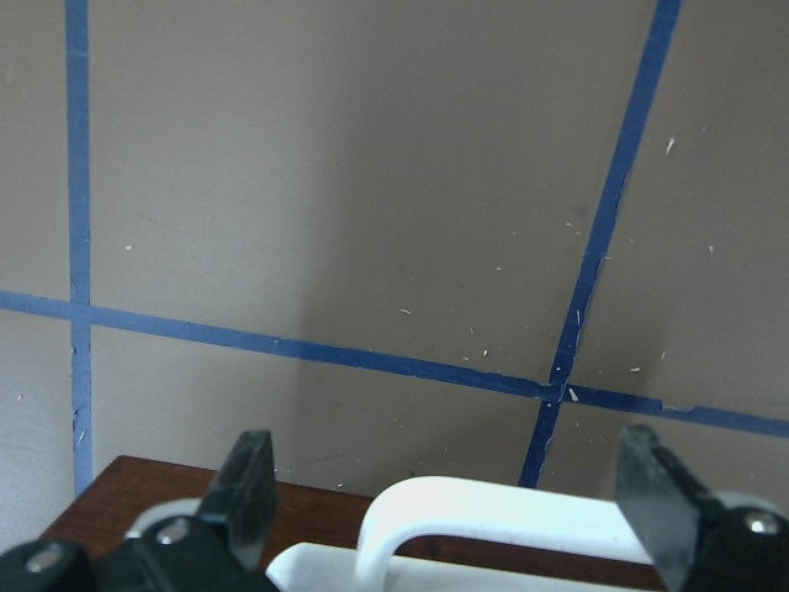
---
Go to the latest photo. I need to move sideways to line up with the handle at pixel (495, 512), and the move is 2 cm to the right.
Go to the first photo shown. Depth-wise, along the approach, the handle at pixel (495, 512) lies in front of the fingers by 3 cm.
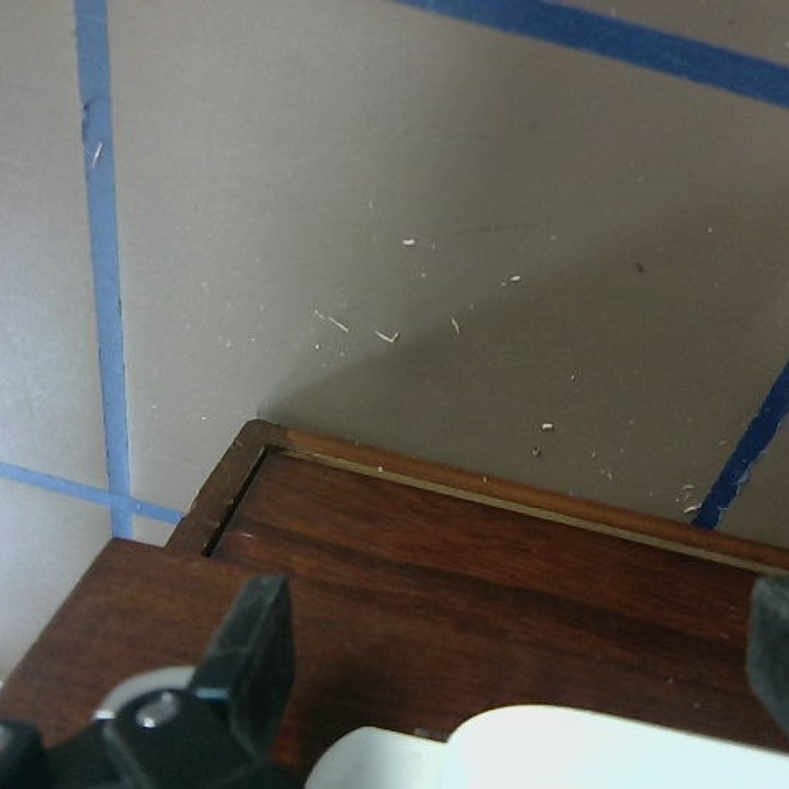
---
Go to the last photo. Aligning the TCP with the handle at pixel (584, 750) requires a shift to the right.
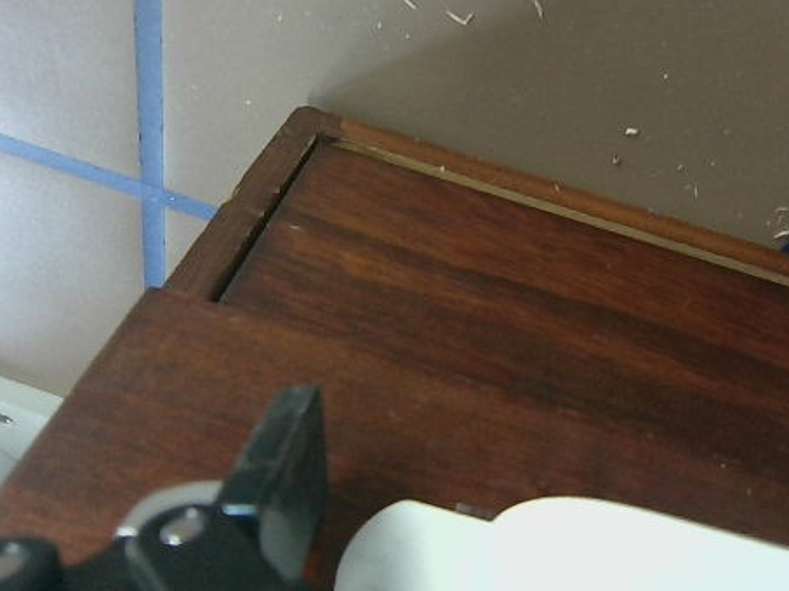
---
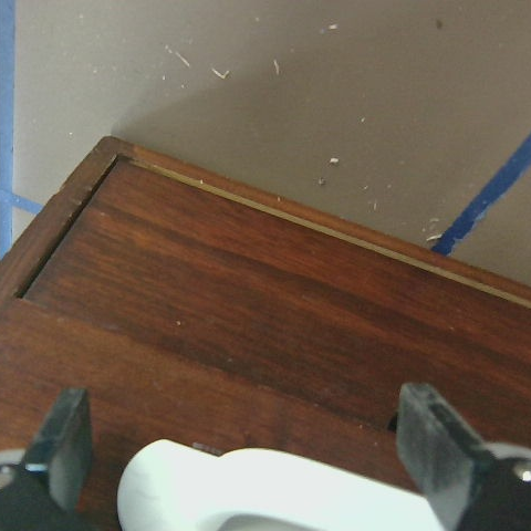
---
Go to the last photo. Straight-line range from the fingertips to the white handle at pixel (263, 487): 4 cm.
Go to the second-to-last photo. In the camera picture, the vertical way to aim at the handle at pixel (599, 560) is down.
